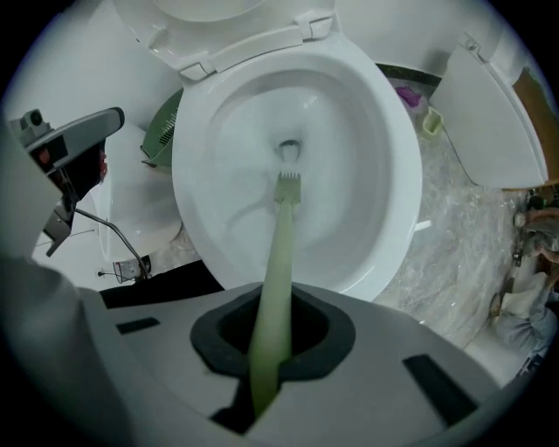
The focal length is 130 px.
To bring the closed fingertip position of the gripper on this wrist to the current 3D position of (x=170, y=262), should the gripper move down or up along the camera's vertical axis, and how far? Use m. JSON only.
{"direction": "down", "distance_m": 0.227}

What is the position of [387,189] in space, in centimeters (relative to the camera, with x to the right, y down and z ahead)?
(11.2, -3.1, 11.3)

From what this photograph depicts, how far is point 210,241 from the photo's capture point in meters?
0.15

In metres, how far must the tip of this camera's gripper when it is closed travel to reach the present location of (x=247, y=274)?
0.05

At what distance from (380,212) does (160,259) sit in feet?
3.89

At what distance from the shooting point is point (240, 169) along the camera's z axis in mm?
306

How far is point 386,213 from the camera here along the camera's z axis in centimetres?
10.9

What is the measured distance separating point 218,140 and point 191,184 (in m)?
0.15

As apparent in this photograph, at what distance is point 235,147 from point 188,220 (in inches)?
8.94

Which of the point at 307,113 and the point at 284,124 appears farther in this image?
the point at 284,124

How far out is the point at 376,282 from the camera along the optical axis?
0.11 meters

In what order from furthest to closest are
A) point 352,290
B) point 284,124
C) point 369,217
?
1. point 284,124
2. point 369,217
3. point 352,290

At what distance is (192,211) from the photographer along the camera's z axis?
0.16 meters

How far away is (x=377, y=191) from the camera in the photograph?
0.13 meters

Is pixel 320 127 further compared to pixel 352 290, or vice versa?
pixel 320 127

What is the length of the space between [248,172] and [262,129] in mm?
137

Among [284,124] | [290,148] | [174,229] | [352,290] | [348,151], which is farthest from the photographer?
[174,229]

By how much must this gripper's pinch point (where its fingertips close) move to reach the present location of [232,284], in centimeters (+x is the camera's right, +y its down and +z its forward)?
(-4.6, 2.1, 3.2)

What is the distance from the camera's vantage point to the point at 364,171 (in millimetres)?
169

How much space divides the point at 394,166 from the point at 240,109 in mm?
343

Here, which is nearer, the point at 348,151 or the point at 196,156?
the point at 196,156

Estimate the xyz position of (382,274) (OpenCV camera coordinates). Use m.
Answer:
(0.102, 0.054, 0.105)

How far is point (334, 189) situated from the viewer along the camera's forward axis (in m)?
0.25

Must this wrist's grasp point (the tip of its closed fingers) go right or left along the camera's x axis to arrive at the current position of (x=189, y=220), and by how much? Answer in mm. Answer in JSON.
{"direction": "left", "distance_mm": 112}

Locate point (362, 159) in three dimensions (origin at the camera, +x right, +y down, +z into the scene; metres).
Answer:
(0.133, -0.098, 0.181)

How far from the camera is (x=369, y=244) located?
117 millimetres

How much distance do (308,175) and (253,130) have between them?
0.19 m
